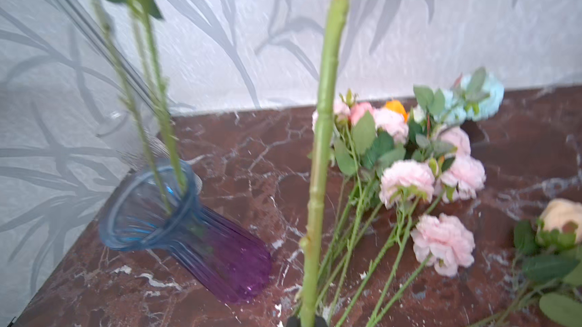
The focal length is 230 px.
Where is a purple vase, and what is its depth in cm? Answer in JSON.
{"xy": [194, 233], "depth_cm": 24.8}
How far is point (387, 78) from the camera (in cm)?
53.7
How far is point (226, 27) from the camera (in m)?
0.548
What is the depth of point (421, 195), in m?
0.327
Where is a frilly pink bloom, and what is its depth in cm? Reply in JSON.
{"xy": [408, 173], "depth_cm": 31.8}
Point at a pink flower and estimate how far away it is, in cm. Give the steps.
Position in the image: (442, 237)
Endpoints: (431, 265), (459, 219)
Apparent size = sqrt((459 - 431)**2 + (265 - 219)**2) = 54 px
Real size ~ 7.2 cm
Depth = focal length * real size / apparent size = 230 * 7.2 / 54 = 30.7 cm
